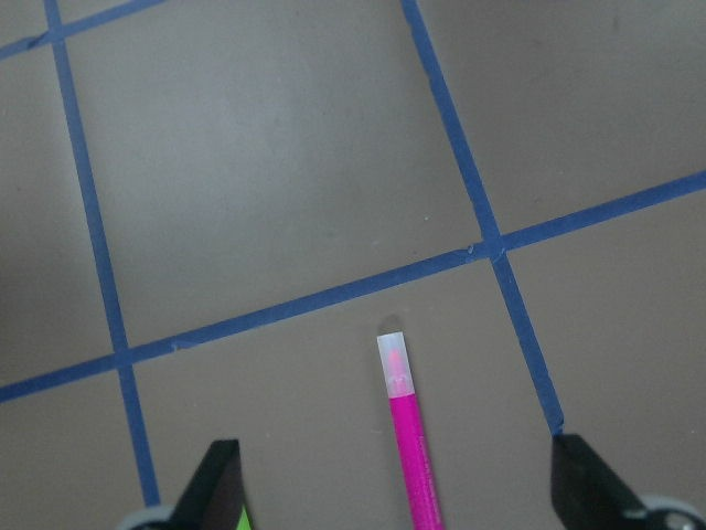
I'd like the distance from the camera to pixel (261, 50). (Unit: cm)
34.3
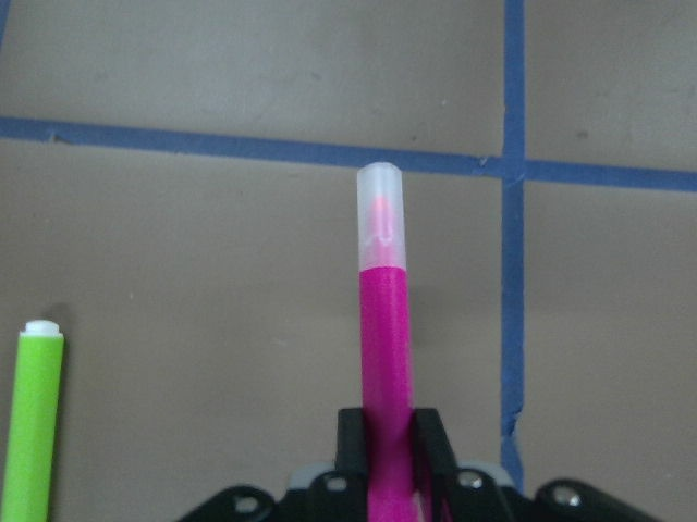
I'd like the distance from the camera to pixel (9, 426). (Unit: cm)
19.9
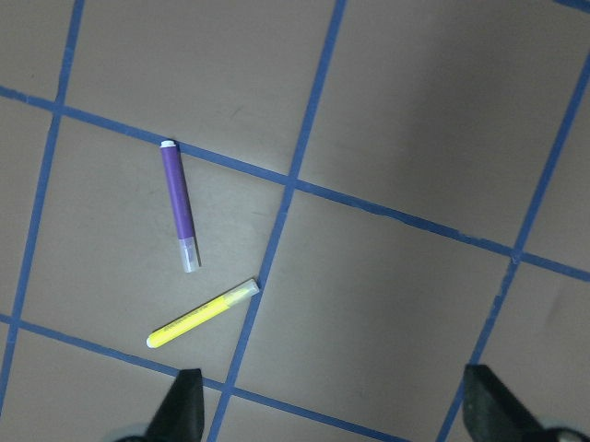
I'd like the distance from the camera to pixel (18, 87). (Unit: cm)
42.5
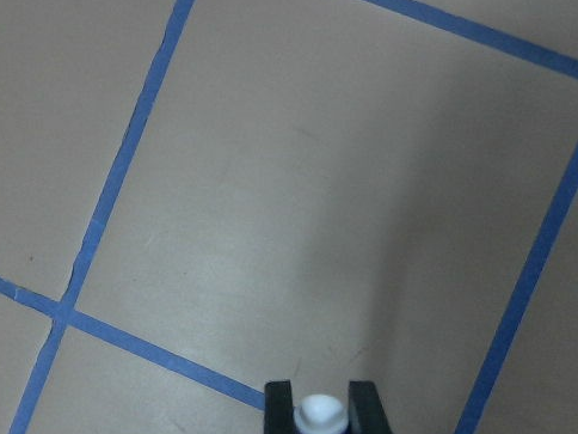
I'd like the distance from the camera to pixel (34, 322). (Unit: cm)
33.4
